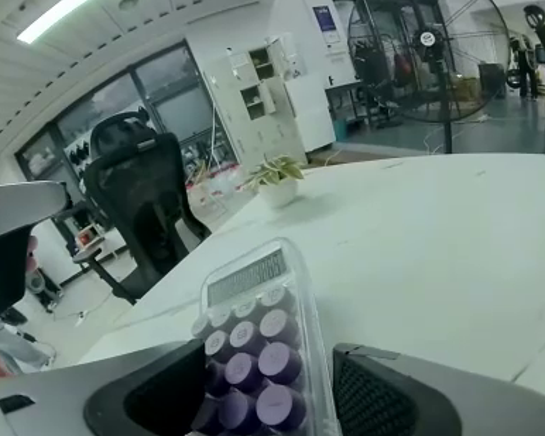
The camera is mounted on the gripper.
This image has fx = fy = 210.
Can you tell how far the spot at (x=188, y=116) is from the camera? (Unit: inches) about 119.7 in
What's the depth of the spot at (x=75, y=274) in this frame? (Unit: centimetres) about 278.3 cm
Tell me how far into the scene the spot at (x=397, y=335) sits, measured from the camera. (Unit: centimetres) about 10.2 cm
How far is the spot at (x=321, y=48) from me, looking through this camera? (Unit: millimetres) about 2893 mm
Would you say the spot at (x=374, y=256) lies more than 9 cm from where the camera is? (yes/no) yes
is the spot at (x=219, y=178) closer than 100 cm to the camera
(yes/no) no
